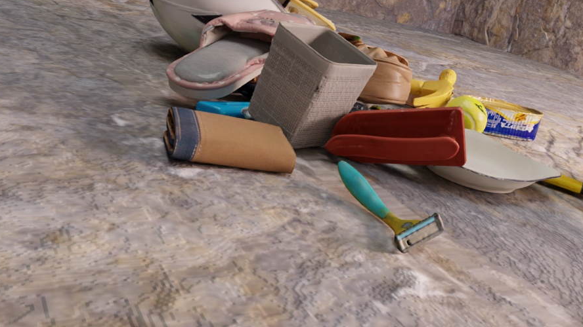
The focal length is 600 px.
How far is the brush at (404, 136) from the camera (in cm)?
63.4
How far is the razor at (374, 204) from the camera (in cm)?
51.7
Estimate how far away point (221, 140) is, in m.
0.56
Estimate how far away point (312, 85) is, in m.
0.62
